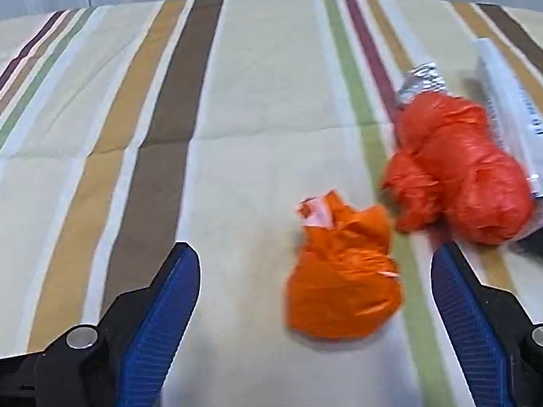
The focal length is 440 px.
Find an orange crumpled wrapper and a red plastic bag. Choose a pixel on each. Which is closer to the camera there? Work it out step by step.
Orange crumpled wrapper: at (342, 272), depth ≈ 14.6 cm
Red plastic bag: at (450, 172), depth ≈ 18.2 cm
Depths: 14.6 < 18.2
Answer: orange crumpled wrapper
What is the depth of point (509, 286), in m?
0.174
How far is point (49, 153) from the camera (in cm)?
23.3
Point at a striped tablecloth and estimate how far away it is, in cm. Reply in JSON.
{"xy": [101, 137], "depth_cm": 24.5}
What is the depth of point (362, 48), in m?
0.332
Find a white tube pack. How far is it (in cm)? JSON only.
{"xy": [512, 108], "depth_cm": 22.5}
